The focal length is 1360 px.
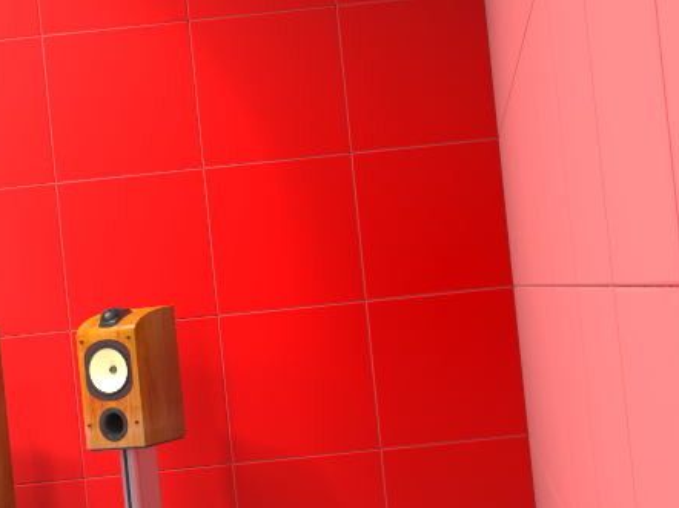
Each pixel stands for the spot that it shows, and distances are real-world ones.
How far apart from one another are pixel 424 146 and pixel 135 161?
973 millimetres

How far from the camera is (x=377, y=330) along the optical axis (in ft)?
15.0

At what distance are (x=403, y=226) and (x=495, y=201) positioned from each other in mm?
320

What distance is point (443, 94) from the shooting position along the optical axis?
180 inches

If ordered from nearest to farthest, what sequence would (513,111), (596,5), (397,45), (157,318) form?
(596,5)
(513,111)
(157,318)
(397,45)

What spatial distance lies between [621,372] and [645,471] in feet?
0.55

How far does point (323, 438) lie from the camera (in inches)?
180

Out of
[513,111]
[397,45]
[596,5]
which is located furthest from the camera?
[397,45]

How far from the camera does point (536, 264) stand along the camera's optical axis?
3.05 metres

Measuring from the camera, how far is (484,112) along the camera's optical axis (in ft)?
14.9

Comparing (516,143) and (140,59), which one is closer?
(516,143)

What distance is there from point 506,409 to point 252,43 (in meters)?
1.49

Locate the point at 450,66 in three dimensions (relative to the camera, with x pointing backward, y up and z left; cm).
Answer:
(-457, 63, -38)

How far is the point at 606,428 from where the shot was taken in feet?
5.92

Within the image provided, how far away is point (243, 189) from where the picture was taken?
15.2ft

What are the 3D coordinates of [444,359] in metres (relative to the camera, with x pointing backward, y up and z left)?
(-4.55, -0.36, -0.35)

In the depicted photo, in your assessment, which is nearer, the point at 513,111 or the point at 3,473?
the point at 513,111

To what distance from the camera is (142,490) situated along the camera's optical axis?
4.13m

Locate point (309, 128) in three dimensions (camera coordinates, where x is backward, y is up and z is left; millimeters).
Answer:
(-4605, 423, 98)

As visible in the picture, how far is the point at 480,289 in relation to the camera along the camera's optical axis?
14.9 feet

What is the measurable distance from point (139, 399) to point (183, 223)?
798mm

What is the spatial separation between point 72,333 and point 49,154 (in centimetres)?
61
